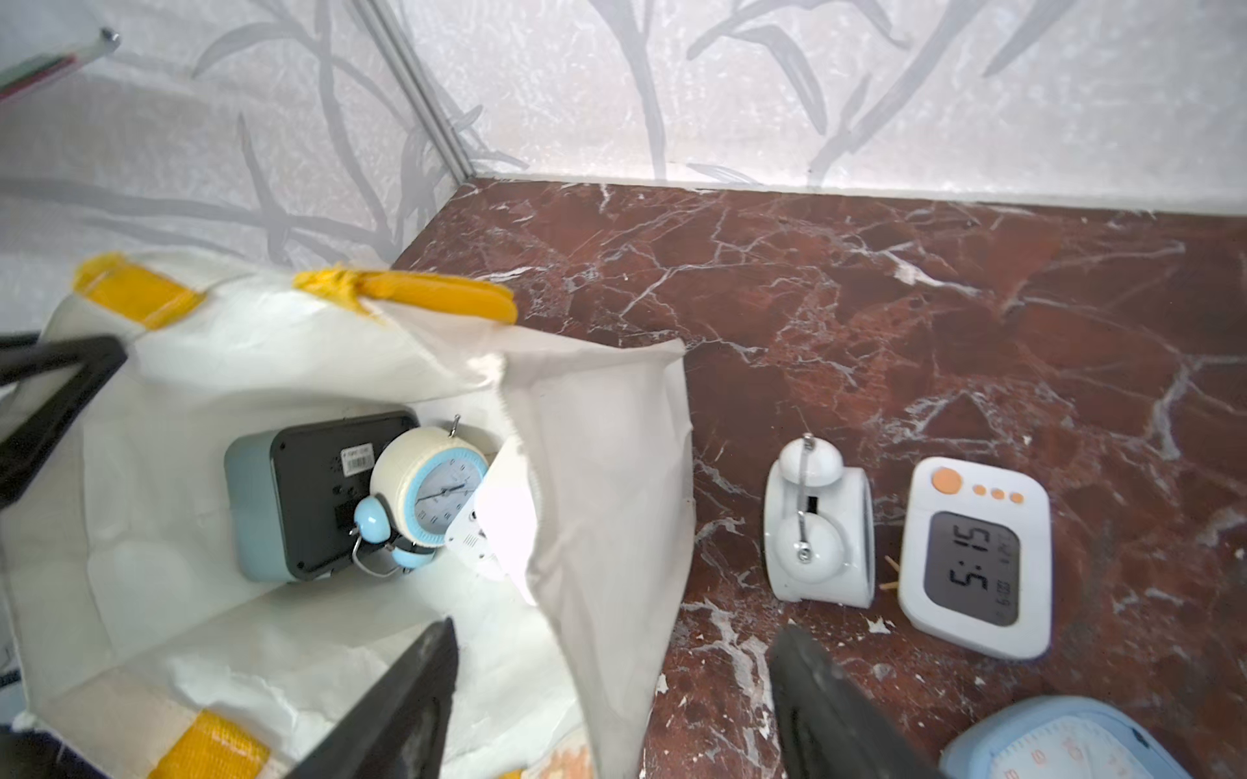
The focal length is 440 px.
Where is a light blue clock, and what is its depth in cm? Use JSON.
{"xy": [1066, 742], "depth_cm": 20.8}
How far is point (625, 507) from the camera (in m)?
0.207
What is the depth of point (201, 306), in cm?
22.3
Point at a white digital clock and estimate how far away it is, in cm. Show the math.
Pixel: (978, 560)
Edge pixels: (972, 648), (984, 465)
Size in pixels = √((984 - 972)² + (648 - 465)²) = 183 px
Real size ≈ 10.0 cm
Depth = focal length · real size / size in pixels = 440 · 10.0 / 183 = 24.0 cm
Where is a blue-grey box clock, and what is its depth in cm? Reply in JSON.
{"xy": [304, 498], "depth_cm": 29.7}
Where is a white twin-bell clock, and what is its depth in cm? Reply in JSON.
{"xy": [820, 539], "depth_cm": 22.4}
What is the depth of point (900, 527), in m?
0.302
